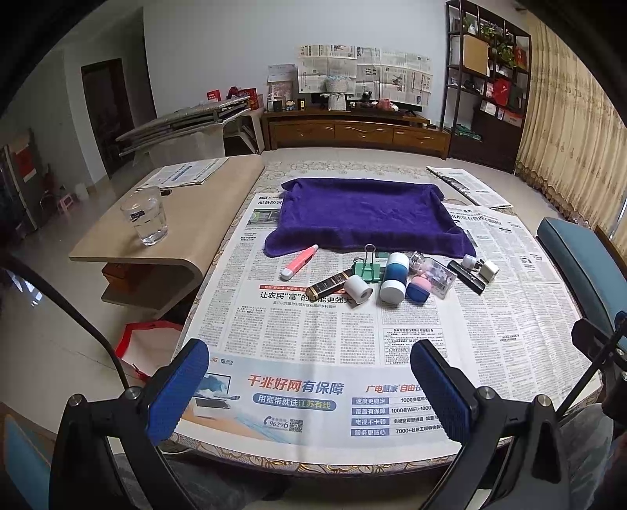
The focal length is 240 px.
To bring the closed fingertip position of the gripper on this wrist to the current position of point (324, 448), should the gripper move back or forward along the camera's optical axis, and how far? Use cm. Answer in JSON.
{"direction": "forward", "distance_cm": 7.1}

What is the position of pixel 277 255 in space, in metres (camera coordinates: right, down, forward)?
(-0.054, -0.029, 0.407)

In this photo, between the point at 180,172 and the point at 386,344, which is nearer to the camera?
the point at 386,344

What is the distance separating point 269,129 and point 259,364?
88.98 inches

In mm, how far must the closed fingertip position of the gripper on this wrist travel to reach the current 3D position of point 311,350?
167

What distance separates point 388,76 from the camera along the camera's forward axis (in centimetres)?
158.6

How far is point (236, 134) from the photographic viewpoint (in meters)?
1.911

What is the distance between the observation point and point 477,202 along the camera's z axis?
1.746 ft

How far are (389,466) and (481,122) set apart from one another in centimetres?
303.6

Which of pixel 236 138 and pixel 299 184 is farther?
pixel 236 138

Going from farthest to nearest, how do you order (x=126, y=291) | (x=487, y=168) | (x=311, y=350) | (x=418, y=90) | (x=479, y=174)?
(x=487, y=168) > (x=479, y=174) > (x=418, y=90) > (x=126, y=291) > (x=311, y=350)

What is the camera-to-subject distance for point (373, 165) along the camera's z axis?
699 millimetres

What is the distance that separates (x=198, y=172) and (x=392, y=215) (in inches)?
21.47

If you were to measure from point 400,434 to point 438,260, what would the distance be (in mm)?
299

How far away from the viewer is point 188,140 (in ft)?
4.055

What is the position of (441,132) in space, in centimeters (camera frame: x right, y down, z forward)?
(128.8, -138.0, 180.9)

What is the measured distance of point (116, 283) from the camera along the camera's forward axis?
488mm

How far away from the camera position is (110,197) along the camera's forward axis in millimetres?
2254

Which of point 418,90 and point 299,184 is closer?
point 299,184

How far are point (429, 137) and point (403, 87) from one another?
0.559m

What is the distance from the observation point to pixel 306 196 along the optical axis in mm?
522

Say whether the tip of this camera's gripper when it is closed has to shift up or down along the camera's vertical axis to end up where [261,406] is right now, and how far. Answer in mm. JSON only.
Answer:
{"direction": "down", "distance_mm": 115}

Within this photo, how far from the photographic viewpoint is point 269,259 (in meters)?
0.402

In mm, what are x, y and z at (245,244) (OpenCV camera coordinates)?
(-118, -51, 433)

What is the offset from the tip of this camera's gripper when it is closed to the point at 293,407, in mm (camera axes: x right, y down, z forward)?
(-18, 114, 106)

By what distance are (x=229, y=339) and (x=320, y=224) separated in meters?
0.277

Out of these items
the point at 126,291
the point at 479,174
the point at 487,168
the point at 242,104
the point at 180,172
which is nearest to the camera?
the point at 126,291
